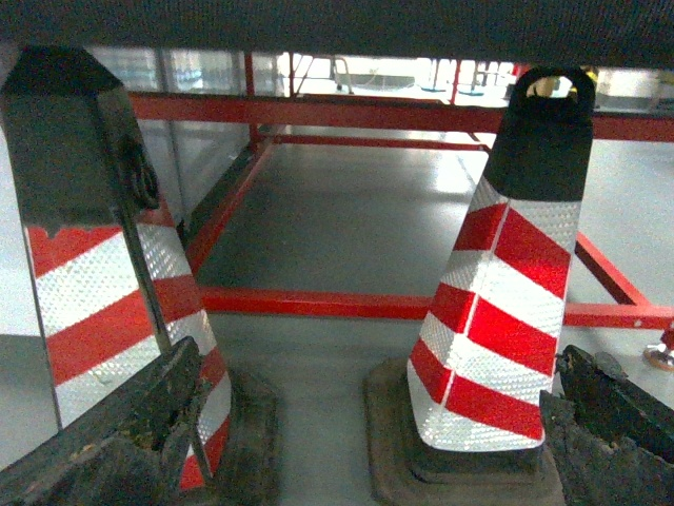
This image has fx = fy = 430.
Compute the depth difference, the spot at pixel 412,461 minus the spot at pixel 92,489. The spot at pixel 412,461 sits 650 mm further back.
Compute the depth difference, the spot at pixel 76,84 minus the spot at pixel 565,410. The spot at pixel 76,84 sits 304 mm further back.
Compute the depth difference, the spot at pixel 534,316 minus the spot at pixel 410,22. The spot at pixel 534,316 sits 435 mm further back.
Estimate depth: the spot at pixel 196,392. Approximately 99 mm.
